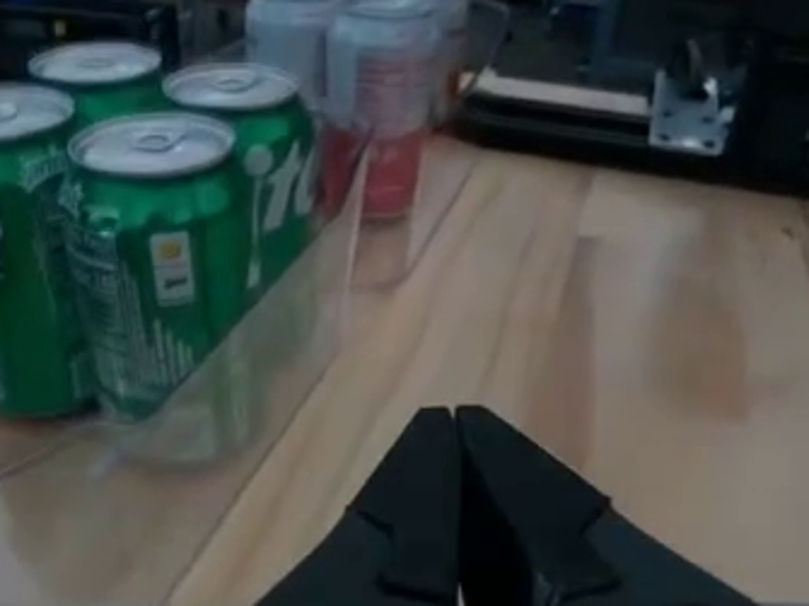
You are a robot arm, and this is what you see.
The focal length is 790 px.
(1) Next: overall length of the green soda can at x=153, y=196.
[A] 25.4 cm [B] 12.5 cm
Solution: [B] 12.5 cm
(2) Could you tell me the width of the green soda can at x=153, y=196?
[A] 8.0 cm [B] 11.4 cm [C] 5.6 cm [D] 3.9 cm
Solution: [C] 5.6 cm
(3) distance camera the green soda can at x=153, y=196
[A] 37.8 cm [B] 15.3 cm [C] 24.1 cm
Solution: [C] 24.1 cm
